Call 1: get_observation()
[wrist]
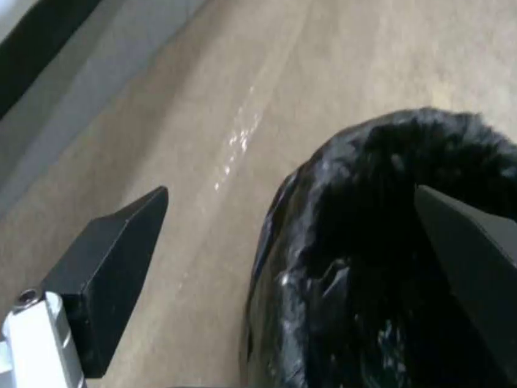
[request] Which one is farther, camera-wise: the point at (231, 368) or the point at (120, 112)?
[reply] Of the point at (231, 368) and the point at (120, 112), the more remote from the camera is the point at (120, 112).
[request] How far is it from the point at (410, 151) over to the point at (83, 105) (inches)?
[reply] The segment joining the point at (410, 151) and the point at (83, 105) has a length of 18.9 inches.
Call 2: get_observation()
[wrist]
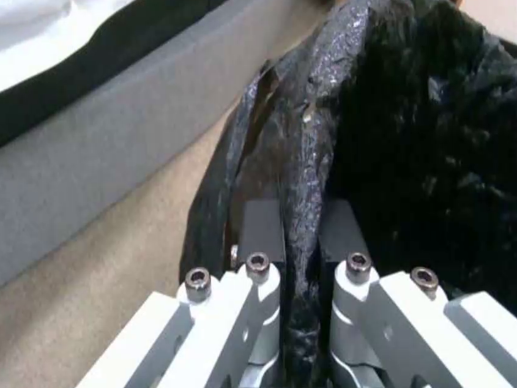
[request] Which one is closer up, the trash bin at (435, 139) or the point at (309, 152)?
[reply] Looking at the trash bin at (435, 139) and the point at (309, 152), the camera sits closer to the point at (309, 152).
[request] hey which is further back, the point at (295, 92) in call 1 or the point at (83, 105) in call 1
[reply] Of the point at (295, 92) in call 1 and the point at (83, 105) in call 1, the one farther from the camera is the point at (295, 92) in call 1.
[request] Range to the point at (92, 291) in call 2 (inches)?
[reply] From where the picture was taken, the point at (92, 291) in call 2 is about 18.4 inches away.
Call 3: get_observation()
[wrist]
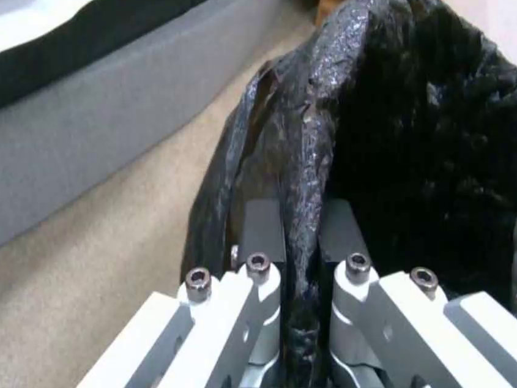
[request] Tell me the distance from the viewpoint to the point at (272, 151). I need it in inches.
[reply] From the lens, the point at (272, 151) is about 5.0 inches away.
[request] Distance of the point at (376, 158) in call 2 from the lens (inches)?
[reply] Looking through the camera, the point at (376, 158) in call 2 is about 7.6 inches away.
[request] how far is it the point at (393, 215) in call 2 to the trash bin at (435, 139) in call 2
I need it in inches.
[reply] The distance separating the point at (393, 215) in call 2 and the trash bin at (435, 139) in call 2 is roughly 1.9 inches.
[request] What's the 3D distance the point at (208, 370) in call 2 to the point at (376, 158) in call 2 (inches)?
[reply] As the crow flies, the point at (208, 370) in call 2 to the point at (376, 158) in call 2 is 6.4 inches.
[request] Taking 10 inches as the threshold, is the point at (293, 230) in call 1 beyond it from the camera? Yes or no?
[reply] no
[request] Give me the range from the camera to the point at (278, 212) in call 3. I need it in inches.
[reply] The camera is separated from the point at (278, 212) in call 3 by 4.5 inches.
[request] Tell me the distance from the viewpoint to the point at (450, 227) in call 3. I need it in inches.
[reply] In camera coordinates, the point at (450, 227) in call 3 has a depth of 8.4 inches.
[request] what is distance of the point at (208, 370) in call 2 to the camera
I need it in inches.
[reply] In camera coordinates, the point at (208, 370) in call 2 has a depth of 2.6 inches.
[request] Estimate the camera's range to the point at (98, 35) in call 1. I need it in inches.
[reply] Looking through the camera, the point at (98, 35) in call 1 is about 17.8 inches away.
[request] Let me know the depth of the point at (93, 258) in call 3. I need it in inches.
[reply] The photo places the point at (93, 258) in call 3 at a depth of 19.6 inches.
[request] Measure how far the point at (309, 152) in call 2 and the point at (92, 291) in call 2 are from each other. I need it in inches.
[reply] In the real scene, the point at (309, 152) in call 2 and the point at (92, 291) in call 2 are separated by 18.5 inches, point to point.
